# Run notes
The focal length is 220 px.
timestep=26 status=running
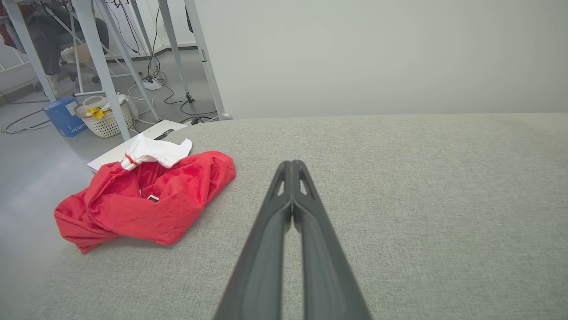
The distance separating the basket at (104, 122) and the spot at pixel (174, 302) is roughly 120 centimetres.
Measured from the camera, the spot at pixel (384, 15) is 48 centimetres away.
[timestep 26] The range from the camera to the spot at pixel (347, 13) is 49 centimetres.
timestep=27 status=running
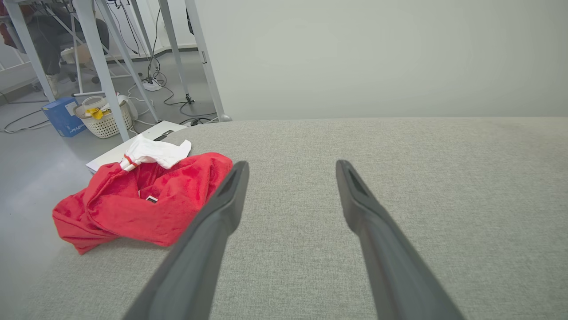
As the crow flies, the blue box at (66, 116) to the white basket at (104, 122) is 29 centimetres.
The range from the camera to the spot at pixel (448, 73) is 53 centimetres.
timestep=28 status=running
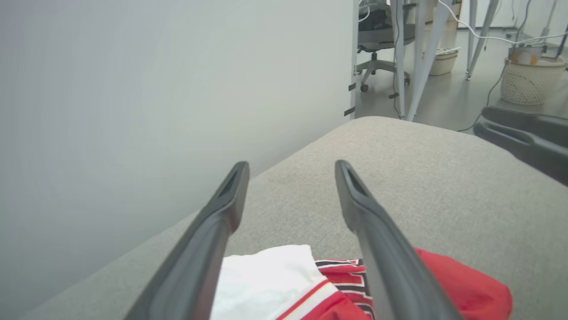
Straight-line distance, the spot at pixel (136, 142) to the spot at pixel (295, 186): 29 centimetres.
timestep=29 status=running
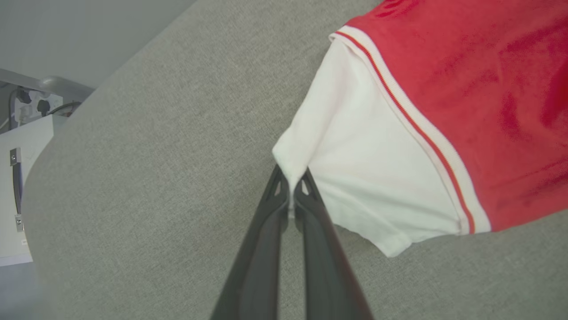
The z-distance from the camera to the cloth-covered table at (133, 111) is 20 centimetres.
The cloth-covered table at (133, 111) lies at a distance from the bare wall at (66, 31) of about 28 centimetres.
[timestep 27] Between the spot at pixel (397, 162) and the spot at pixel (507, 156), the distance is 16 centimetres.
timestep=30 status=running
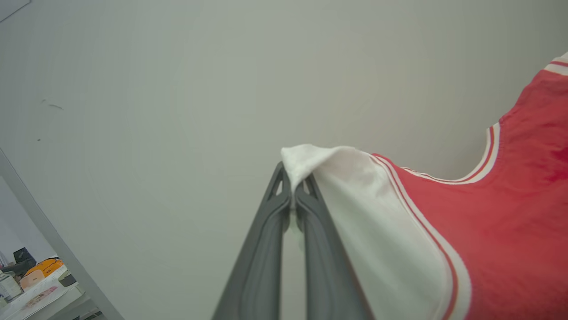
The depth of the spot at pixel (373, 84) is 36 centimetres.
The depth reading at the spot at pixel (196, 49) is 33 centimetres.
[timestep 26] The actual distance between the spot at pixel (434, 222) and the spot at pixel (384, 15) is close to 47 centimetres.
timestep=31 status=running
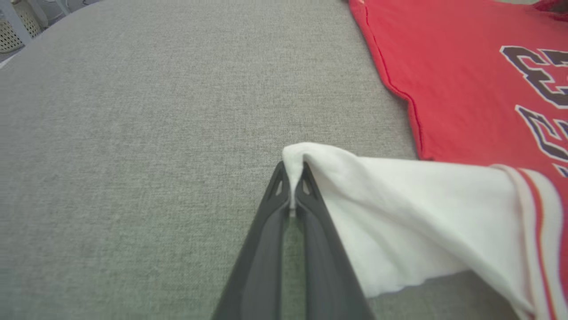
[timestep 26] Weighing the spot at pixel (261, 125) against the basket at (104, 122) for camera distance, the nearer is the spot at pixel (261, 125).
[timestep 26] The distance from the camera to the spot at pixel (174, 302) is 19 centimetres.
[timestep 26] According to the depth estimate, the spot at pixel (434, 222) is 22 centimetres from the camera.
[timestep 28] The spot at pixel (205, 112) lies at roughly 44 centimetres from the camera.
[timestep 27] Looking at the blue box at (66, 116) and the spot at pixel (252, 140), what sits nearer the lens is the spot at pixel (252, 140).
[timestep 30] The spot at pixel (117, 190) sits 35 centimetres from the camera.
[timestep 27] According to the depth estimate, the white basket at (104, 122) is 105 centimetres from the camera.
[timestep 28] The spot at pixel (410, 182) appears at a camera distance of 36 centimetres.
